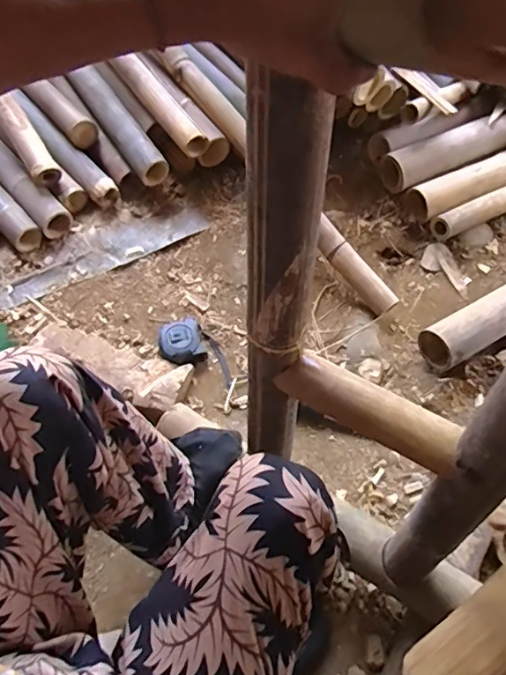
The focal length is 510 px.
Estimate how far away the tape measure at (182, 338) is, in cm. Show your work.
Endpoints: (157, 342), (204, 342)
Physical size ≈ 8.9 cm
Size in pixels = 204 - 157 = 47 px
Distance from the camera = focal length · physical size / size in pixels = 510 · 8.9 / 47 = 96.6 cm
